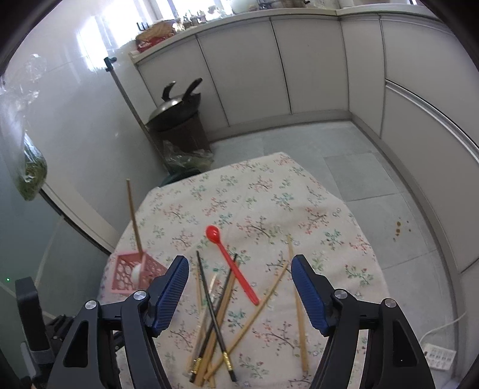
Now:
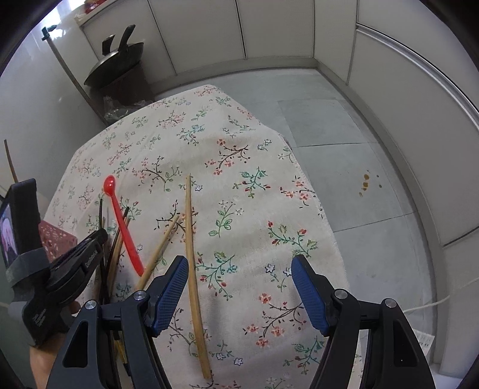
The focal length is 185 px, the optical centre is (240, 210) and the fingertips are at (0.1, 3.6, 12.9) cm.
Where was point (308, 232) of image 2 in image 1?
[367, 270]
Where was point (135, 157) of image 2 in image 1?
[236, 214]
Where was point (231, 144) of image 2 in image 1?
[315, 211]
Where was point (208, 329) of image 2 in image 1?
[308, 335]
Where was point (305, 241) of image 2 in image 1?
[366, 275]
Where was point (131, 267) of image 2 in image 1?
[246, 298]
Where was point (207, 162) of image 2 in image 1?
[300, 224]
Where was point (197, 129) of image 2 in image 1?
[288, 197]
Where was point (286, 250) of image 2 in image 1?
[355, 281]
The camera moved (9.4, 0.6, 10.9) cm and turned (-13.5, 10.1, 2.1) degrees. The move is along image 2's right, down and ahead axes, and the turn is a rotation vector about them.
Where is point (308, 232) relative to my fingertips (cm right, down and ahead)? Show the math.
Same point in image 1: (367, 270)
Lens distortion: too large to triangulate
Depth by eye ≈ 17.4 cm
Right of the camera ≈ 6.7 cm
Down from the camera ≈ 2.2 cm
Offset = (right, down, depth) - fingertips = (6.7, 2.2, 17.4) - (0.1, 3.6, 12.9) = (6.6, -1.4, 4.5) cm
Between the fingers? no
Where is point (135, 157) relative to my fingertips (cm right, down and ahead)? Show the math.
Same point in image 1: (236, 214)
Lens distortion: too large to triangulate
Depth by eye ≈ 25.7 cm
Right of the camera ≈ -17.0 cm
Down from the camera ≈ -8.6 cm
Offset = (right, down, depth) - fingertips = (-17.0, -8.6, 25.7) - (0.1, 3.6, 12.9) = (-17.1, -12.2, 12.8) cm
Between the fingers? no
